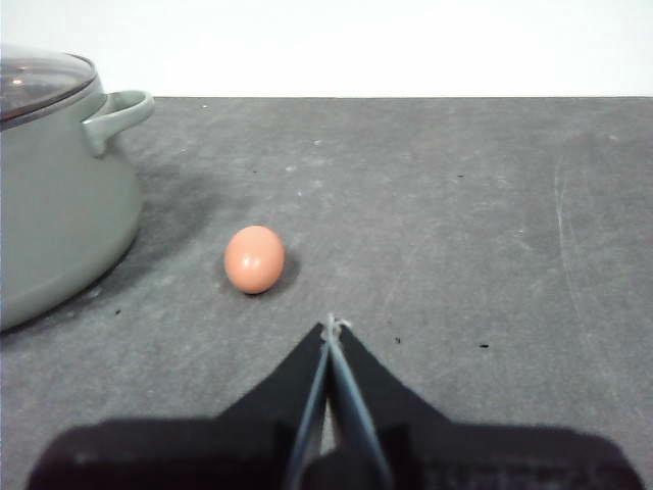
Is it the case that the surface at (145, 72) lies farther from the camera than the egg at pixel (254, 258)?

yes

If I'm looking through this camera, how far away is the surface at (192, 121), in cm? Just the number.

65.8

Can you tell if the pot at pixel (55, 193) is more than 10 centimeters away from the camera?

yes

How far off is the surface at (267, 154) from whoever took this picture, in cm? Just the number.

55.0

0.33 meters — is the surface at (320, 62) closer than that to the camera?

no

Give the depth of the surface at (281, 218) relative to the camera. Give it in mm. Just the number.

423

